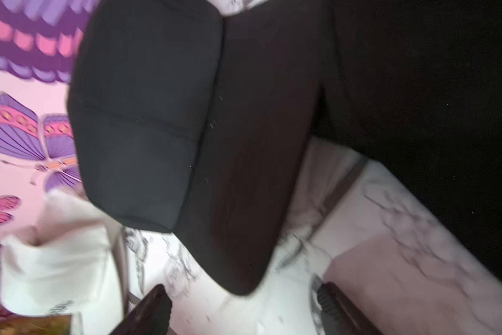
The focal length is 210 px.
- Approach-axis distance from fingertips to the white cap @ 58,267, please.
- Looks like 4.1 in.
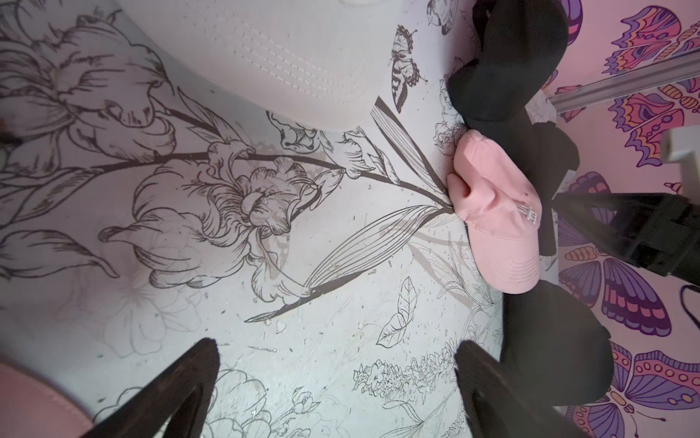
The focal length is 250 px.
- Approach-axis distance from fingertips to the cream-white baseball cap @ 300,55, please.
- Looks like 4.2 in.
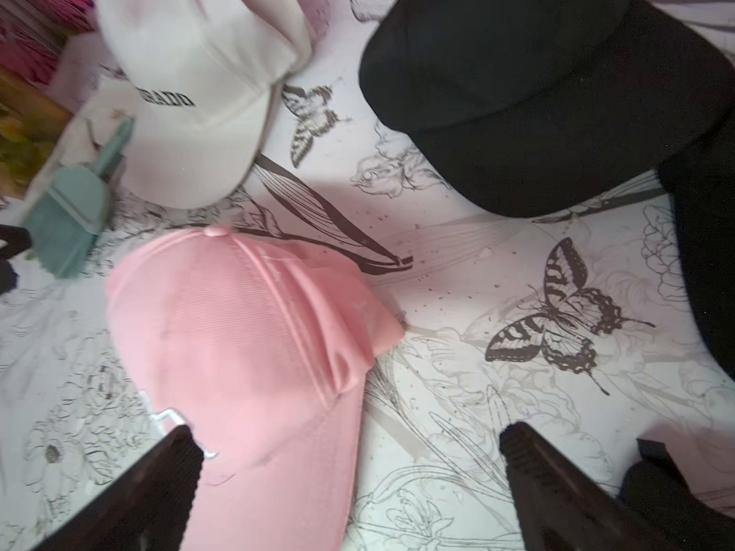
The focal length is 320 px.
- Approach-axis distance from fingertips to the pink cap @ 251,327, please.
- Looks like 2.6 in.
